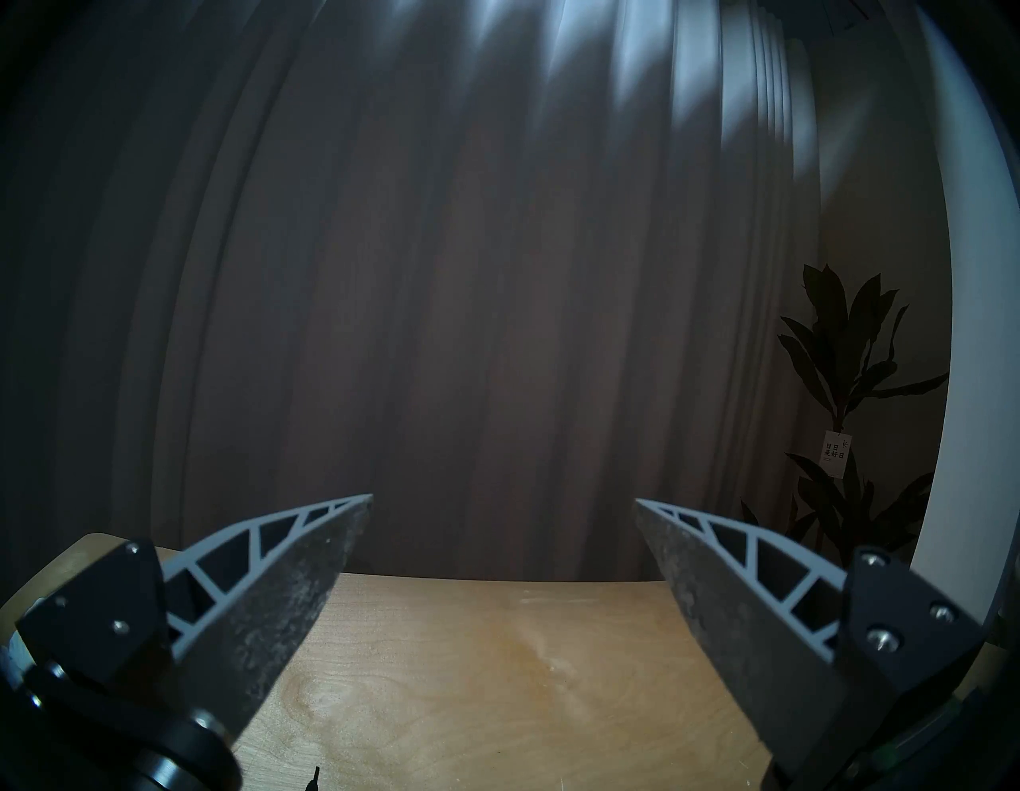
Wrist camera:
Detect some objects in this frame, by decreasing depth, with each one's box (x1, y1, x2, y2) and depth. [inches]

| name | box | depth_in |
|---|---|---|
| gray curtain | [0, 0, 818, 598] | 39.8 |
| green potted plant | [779, 266, 949, 567] | 39.6 |

